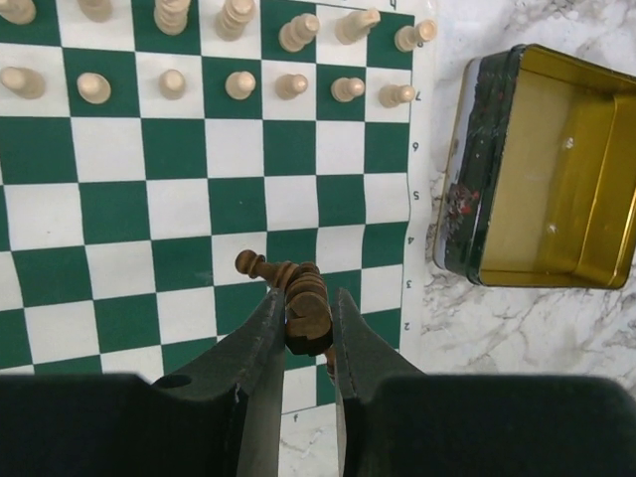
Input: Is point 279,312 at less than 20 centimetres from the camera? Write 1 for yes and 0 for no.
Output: 1
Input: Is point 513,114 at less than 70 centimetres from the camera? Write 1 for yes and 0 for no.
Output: 1
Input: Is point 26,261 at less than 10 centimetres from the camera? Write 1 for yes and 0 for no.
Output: 0
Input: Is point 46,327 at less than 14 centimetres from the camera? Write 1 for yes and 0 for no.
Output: 0
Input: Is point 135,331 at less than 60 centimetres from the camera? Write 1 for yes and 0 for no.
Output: 1
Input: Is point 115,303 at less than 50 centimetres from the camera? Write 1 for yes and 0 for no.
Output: 1
